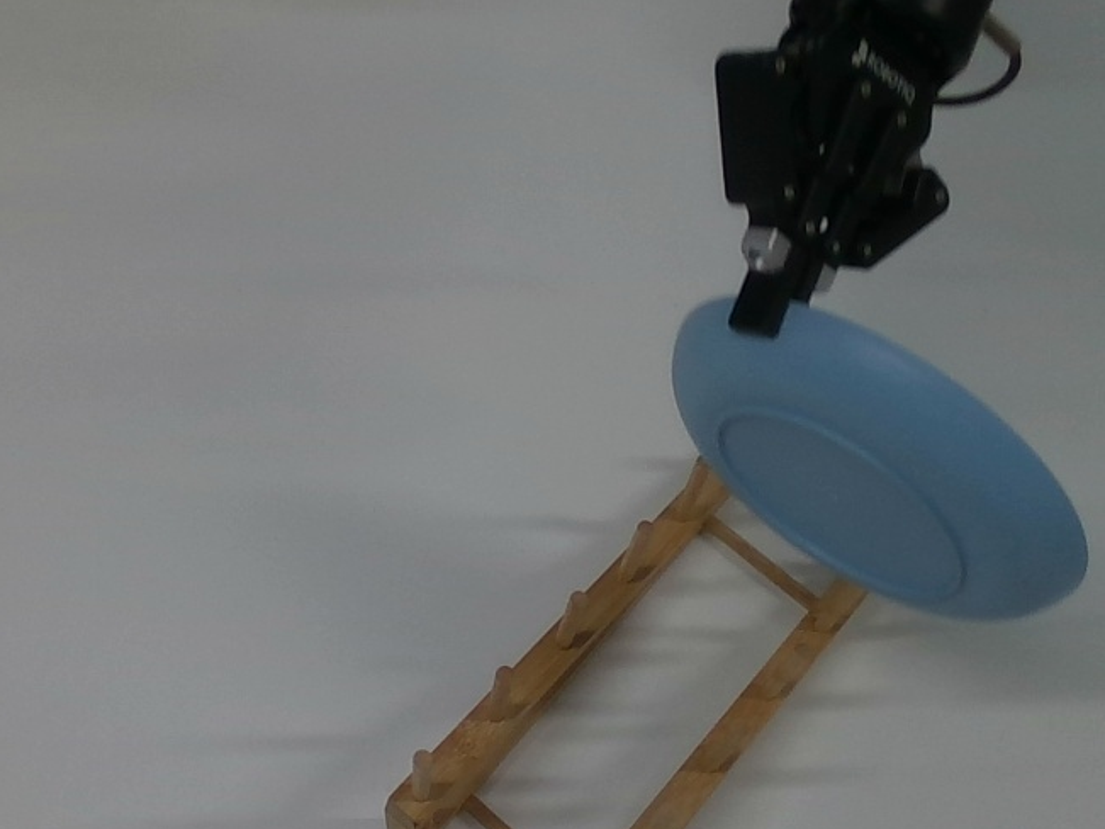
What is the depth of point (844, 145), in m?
0.587
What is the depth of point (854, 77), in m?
0.585
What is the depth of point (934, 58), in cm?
59.7
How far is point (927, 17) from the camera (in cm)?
57.7
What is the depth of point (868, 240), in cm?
61.1
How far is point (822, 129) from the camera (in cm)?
58.7
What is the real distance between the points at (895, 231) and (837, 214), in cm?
3.6
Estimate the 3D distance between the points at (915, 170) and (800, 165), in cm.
7.0
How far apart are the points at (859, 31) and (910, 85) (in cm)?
3.8
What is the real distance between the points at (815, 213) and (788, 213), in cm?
1.1
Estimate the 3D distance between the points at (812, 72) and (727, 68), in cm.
3.3
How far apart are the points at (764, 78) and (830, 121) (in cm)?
4.0
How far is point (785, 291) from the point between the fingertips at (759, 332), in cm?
2.0
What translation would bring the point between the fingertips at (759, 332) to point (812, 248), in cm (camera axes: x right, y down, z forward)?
2.1, -3.3, 0.0
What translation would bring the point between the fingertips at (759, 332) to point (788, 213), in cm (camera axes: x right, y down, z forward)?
0.9, -4.6, -1.2
